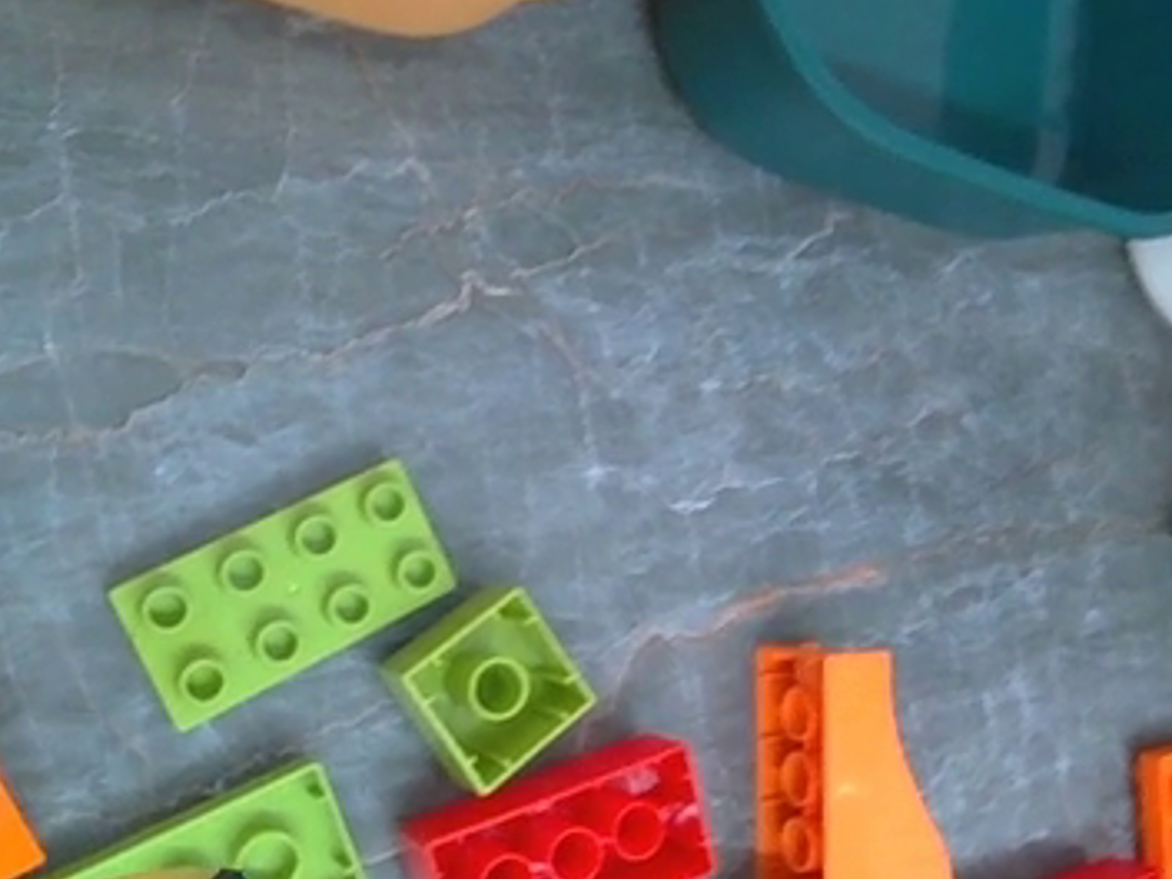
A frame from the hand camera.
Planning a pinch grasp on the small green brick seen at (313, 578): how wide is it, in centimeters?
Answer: around 3.0 cm
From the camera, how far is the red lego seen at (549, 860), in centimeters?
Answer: around 27.7 cm
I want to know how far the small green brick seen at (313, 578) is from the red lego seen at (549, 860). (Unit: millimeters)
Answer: around 78 mm
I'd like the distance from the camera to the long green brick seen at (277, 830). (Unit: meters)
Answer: around 0.260 m
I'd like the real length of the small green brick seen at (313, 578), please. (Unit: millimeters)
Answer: around 62 mm
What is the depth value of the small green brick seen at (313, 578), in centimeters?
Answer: around 27.0 cm
